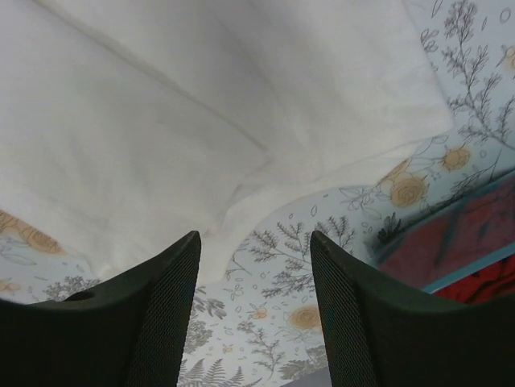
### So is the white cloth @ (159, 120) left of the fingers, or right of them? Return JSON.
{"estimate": "left"}

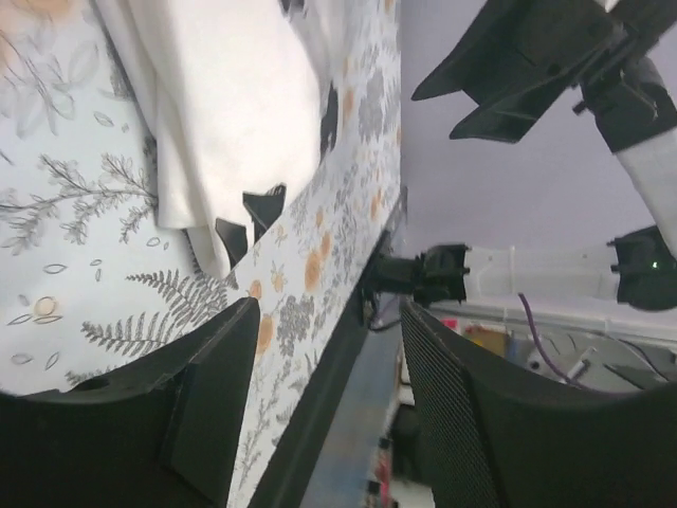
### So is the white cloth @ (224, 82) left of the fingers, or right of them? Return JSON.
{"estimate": "left"}

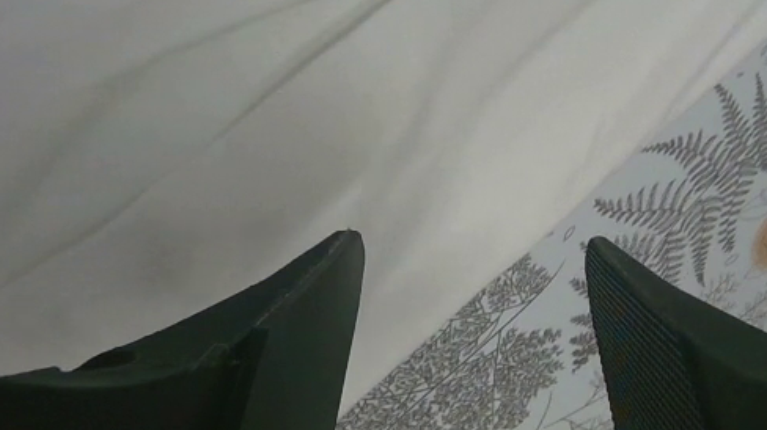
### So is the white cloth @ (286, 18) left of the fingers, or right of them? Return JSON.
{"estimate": "left"}

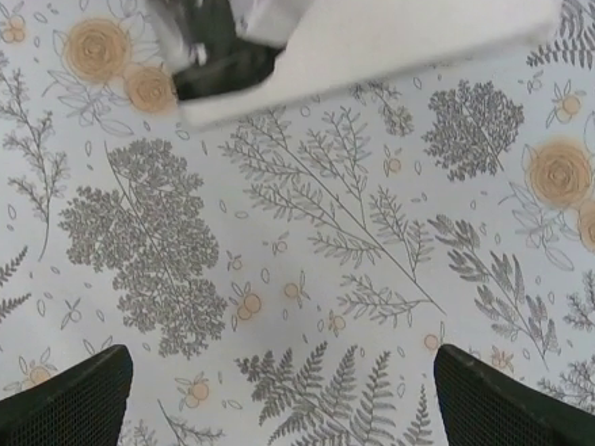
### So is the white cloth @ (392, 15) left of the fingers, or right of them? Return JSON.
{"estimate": "right"}

